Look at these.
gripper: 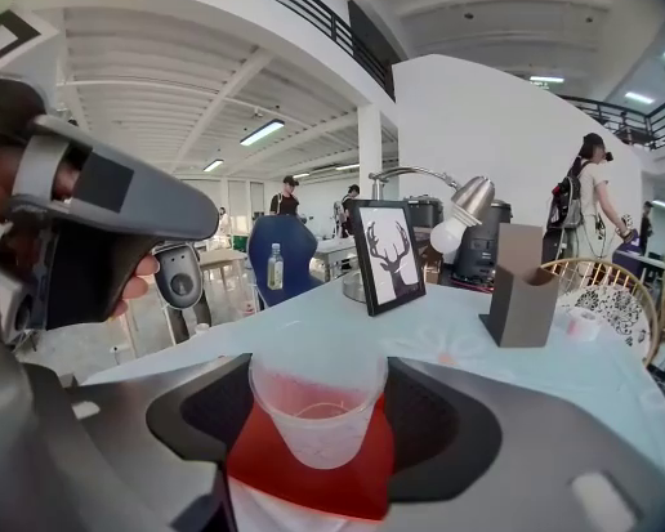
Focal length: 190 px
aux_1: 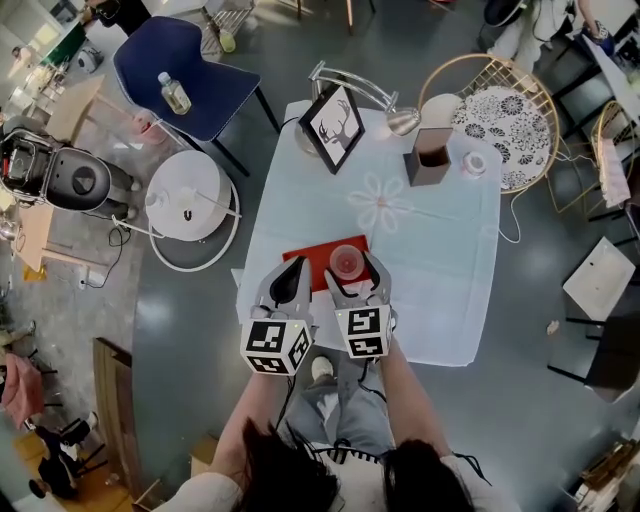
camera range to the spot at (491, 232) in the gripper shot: 6 ft
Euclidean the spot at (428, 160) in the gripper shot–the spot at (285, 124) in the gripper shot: 8 ft
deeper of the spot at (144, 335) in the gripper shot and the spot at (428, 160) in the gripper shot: the spot at (428, 160) in the gripper shot
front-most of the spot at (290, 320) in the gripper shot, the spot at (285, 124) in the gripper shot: the spot at (290, 320) in the gripper shot
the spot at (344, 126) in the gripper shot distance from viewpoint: 9 ft
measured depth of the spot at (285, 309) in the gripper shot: 1 ft
